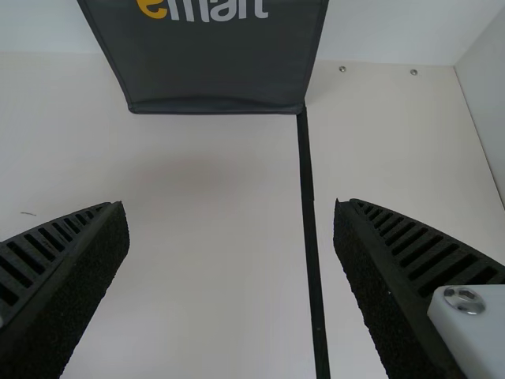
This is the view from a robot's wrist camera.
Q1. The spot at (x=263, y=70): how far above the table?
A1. 100 millimetres

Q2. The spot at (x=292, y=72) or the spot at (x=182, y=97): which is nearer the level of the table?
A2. the spot at (x=182, y=97)

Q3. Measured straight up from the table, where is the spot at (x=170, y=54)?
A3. 128 millimetres

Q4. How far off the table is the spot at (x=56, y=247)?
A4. 343 millimetres

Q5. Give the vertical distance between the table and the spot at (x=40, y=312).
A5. 357 millimetres

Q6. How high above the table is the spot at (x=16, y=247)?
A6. 348 millimetres

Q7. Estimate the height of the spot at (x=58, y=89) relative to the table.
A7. 0 millimetres

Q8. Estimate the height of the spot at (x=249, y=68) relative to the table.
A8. 104 millimetres

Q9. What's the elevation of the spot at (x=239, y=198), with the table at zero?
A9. 0 millimetres

